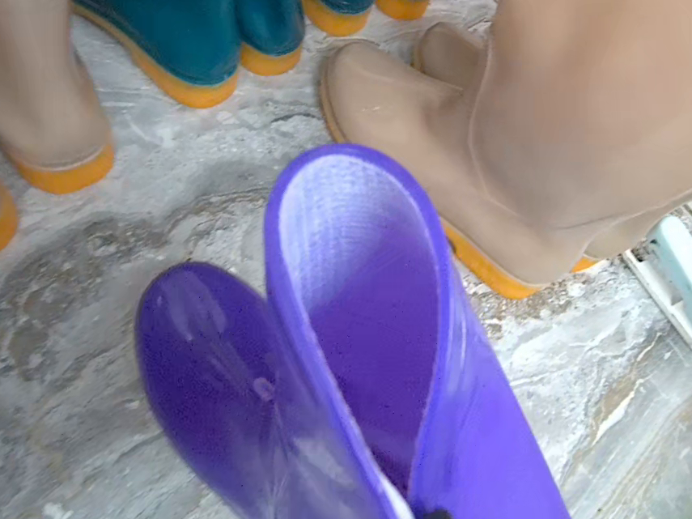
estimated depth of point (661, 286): 0.426 m
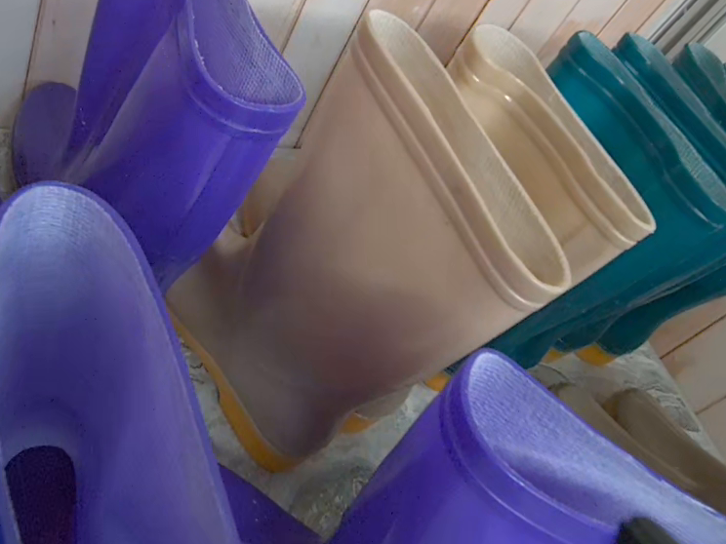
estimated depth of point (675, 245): 0.440 m
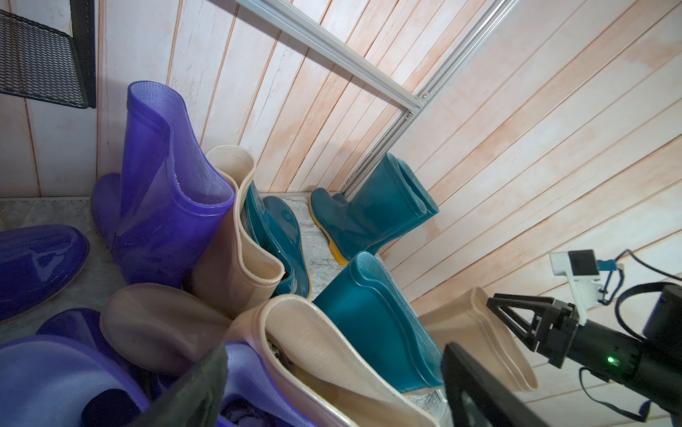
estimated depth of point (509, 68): 0.595 m
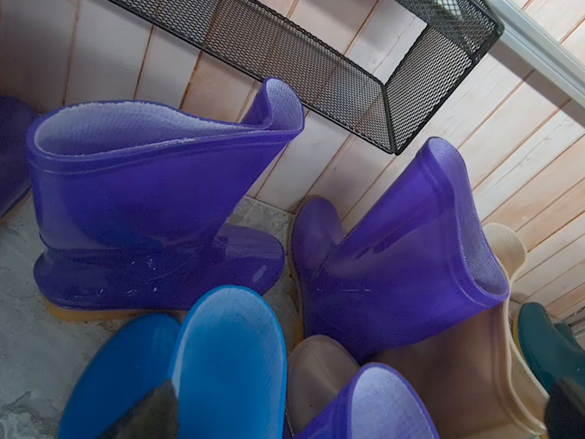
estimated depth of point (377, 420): 0.179 m
